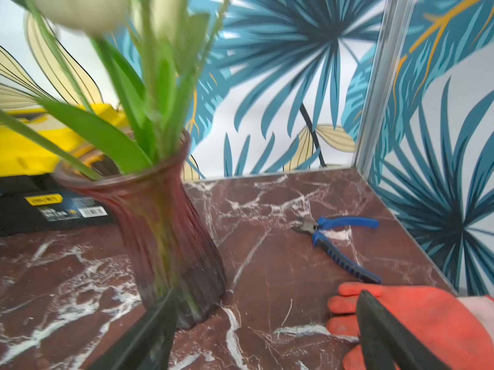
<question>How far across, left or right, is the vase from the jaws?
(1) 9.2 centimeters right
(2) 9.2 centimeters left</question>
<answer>2</answer>
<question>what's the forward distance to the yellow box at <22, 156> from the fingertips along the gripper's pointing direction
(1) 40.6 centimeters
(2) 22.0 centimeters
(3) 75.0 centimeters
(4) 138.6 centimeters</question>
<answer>2</answer>
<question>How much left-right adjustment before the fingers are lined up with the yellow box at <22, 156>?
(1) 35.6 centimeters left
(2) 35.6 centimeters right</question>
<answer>1</answer>
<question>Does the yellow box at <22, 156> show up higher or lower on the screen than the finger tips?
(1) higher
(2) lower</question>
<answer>1</answer>
